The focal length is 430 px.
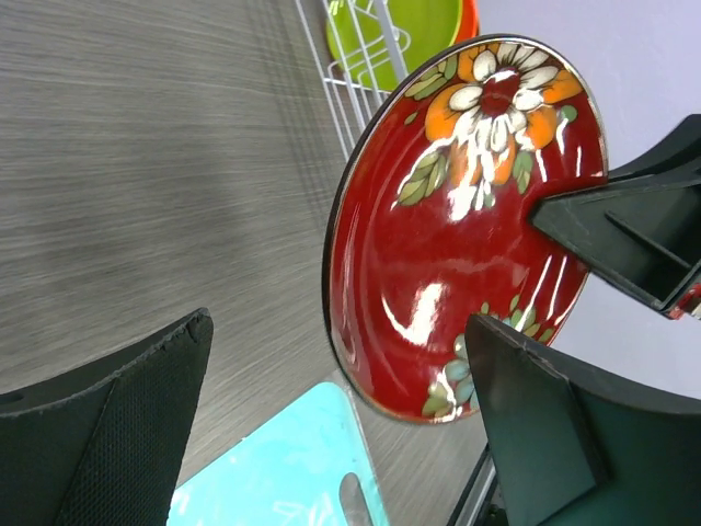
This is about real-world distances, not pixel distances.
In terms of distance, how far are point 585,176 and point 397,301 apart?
0.111 metres

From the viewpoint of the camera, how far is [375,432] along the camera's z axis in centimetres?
41.9

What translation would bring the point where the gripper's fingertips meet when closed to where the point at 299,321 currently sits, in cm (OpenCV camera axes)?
(-4.1, 3.0, 21.8)

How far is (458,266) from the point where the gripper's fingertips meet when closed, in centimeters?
6.3

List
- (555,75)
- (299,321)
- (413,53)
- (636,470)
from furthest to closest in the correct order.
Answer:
(413,53)
(299,321)
(555,75)
(636,470)

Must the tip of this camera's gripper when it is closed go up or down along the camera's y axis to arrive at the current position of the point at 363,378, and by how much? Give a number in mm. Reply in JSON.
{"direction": "down", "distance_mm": 22}

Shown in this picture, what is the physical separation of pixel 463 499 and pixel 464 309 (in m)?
0.453

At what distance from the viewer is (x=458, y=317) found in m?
0.188

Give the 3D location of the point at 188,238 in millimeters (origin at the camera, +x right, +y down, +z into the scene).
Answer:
(-112, -19, 296)

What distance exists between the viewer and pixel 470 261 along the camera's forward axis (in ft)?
0.614

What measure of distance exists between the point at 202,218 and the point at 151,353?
0.726ft

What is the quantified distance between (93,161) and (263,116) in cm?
16.6

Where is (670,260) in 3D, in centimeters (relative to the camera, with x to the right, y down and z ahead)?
(15.2, -0.2, 20.2)

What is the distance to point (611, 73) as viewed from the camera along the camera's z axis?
2.083 ft

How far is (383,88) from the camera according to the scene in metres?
0.516

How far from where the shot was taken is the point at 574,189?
199 millimetres

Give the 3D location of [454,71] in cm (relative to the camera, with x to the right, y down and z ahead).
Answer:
(3.4, -6.5, 14.4)

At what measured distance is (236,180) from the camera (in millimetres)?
341

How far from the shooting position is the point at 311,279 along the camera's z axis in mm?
390

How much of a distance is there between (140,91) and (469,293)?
0.254 metres

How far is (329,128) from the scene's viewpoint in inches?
18.28

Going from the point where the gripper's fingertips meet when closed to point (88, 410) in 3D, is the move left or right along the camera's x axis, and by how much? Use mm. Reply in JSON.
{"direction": "left", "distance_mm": 43}

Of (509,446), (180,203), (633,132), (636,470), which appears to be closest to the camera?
(636,470)

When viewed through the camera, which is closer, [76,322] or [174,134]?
[76,322]

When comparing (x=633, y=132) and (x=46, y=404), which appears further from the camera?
(x=633, y=132)

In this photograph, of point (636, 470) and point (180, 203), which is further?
point (180, 203)

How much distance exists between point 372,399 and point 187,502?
17.3cm
